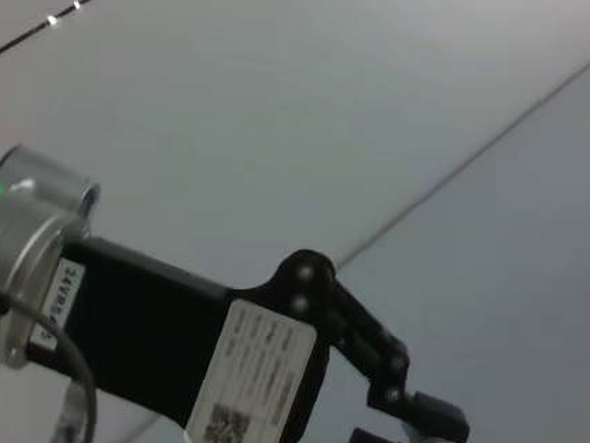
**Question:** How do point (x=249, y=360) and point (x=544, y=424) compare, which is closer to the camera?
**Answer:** point (x=249, y=360)

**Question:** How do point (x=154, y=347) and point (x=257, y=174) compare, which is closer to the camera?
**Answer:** point (x=154, y=347)

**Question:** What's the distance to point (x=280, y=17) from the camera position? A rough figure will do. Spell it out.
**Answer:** thirty-one inches

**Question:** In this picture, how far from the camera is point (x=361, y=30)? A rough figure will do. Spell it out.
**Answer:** thirty-three inches

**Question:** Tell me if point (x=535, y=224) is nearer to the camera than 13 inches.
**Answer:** no

